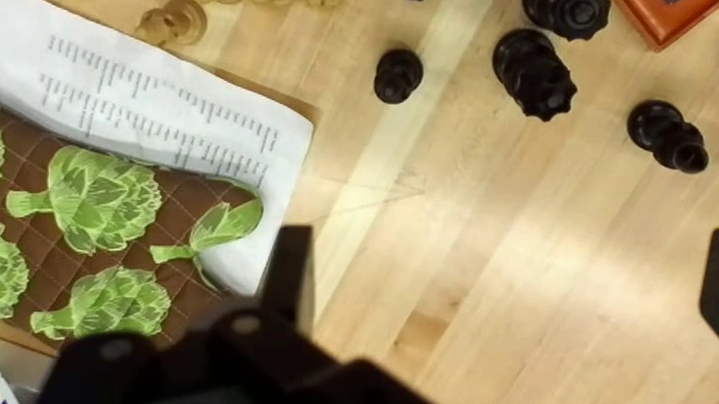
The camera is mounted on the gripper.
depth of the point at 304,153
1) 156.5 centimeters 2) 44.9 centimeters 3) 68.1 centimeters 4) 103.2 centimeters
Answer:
2
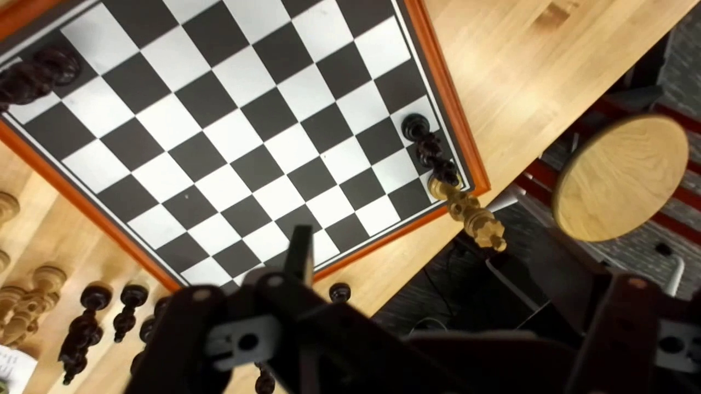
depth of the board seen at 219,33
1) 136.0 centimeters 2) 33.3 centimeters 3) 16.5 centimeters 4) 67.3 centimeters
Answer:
2
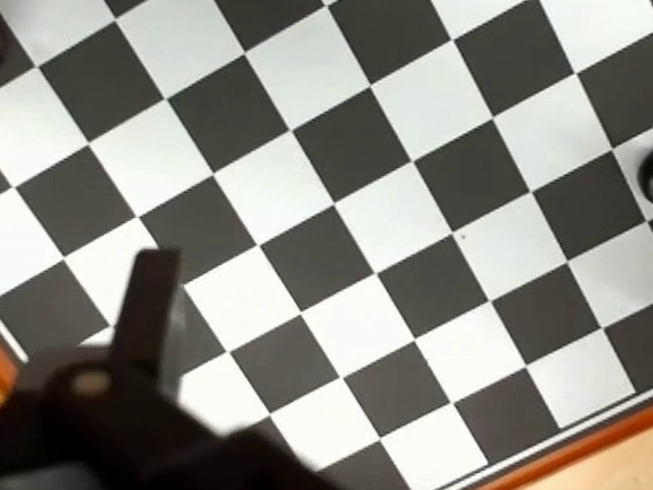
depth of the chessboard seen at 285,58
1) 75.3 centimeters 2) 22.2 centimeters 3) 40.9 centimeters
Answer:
3
